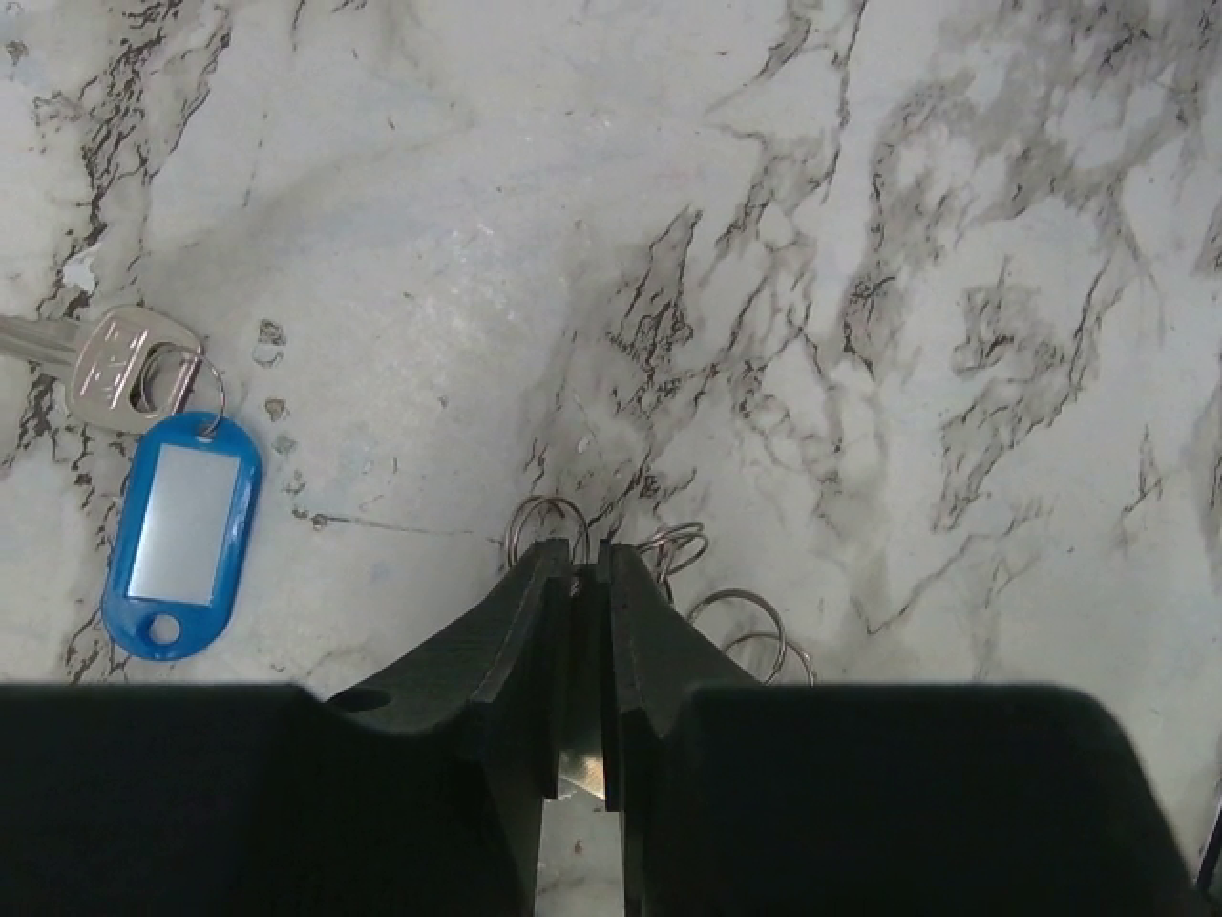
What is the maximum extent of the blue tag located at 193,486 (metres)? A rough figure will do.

approximately 0.05 m

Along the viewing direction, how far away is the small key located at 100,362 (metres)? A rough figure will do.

approximately 0.14 m

